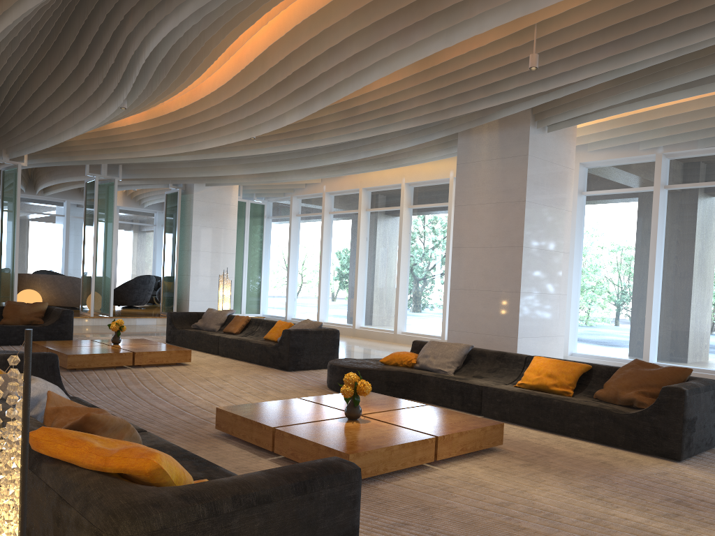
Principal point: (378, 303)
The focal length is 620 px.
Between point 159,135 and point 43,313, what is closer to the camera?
point 43,313

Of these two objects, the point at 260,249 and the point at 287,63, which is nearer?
the point at 287,63

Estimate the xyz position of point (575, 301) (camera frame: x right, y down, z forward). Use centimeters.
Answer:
(338, -4, 1068)

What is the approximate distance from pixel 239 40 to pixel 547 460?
5916 millimetres

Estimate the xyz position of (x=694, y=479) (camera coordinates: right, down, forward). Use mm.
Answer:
(2195, 1226, 4308)

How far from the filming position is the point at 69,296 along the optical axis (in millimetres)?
16003

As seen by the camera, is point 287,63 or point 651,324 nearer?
point 287,63

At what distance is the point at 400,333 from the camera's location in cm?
1366

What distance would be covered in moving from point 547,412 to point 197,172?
35.9ft

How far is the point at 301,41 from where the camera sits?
6774mm

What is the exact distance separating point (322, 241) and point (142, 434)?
1218 centimetres

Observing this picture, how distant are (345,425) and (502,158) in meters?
5.52

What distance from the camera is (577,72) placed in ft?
21.4

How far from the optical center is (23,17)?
5.79m

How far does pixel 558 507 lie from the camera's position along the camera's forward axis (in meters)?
3.62

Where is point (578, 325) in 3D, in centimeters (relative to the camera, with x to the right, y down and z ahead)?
(346, 38, 1073)

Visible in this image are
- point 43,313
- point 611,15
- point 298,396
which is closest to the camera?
point 611,15

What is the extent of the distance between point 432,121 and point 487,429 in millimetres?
5065

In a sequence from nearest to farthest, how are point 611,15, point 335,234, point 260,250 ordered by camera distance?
point 611,15 < point 335,234 < point 260,250

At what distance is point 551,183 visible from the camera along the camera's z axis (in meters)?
8.87

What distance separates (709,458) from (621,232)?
598 centimetres

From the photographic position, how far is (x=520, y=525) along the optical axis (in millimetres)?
3304

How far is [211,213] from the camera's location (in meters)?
15.7
